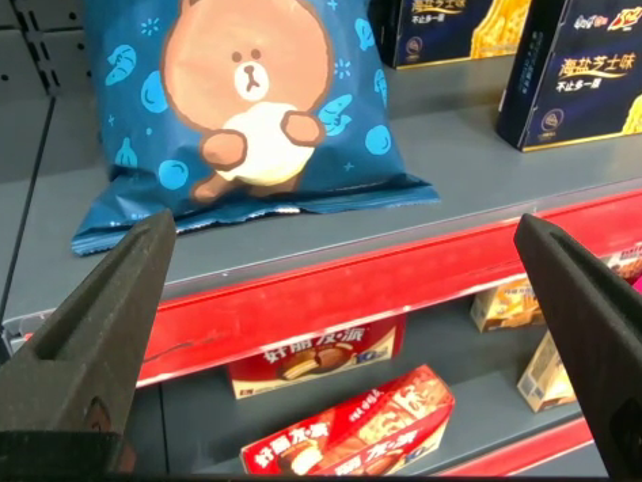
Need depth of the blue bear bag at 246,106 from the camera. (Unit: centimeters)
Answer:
22.9
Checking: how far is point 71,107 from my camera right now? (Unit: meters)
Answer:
0.390
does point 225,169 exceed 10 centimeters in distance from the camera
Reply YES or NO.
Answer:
YES
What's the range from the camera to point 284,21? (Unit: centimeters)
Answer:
22.9
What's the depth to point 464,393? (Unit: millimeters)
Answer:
658
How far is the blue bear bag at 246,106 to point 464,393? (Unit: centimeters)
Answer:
57.9
